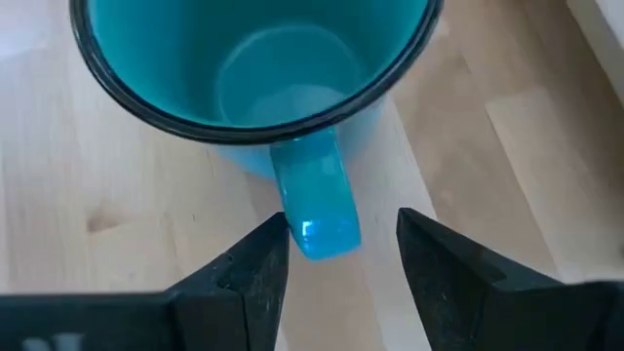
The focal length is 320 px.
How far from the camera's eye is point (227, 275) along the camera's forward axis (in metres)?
0.064

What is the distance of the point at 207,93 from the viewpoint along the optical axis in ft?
0.543

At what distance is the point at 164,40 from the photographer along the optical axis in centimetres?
13.0

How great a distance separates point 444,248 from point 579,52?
18.5 cm

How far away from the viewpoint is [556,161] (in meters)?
0.170

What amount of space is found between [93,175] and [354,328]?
0.559 feet

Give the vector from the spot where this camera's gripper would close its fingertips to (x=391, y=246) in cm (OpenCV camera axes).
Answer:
(3.1, 1.8, 5.7)

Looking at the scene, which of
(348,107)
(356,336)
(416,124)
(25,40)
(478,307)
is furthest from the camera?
(25,40)

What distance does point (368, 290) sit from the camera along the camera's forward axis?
0.162 m

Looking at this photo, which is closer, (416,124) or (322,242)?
(322,242)

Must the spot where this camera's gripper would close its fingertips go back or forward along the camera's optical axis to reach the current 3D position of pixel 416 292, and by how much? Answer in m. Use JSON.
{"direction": "back", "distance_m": 0.018}

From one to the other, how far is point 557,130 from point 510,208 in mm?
53

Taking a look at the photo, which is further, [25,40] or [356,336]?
[25,40]

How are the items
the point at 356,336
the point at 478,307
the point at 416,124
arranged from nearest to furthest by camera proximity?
the point at 478,307 → the point at 356,336 → the point at 416,124

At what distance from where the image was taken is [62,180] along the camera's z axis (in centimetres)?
18.5

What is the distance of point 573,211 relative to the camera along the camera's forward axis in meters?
0.164

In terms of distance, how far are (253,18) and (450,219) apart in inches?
5.91

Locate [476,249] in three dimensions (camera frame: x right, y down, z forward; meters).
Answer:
(0.041, 0.018, 0.078)

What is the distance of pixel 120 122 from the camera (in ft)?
0.625

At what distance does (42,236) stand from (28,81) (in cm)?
10.2

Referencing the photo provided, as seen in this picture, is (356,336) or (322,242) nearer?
(322,242)

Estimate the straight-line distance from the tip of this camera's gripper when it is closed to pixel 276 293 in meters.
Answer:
0.034

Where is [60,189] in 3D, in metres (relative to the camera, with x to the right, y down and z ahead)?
(-0.147, 0.008, 0.184)

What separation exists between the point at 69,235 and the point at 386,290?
17.8cm

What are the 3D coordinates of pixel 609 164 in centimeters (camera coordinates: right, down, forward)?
(16.0, -0.7, 16.8)

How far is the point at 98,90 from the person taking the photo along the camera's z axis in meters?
0.196

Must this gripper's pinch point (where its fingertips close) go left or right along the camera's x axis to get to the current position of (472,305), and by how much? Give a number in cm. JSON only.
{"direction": "right", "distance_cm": 2.3}
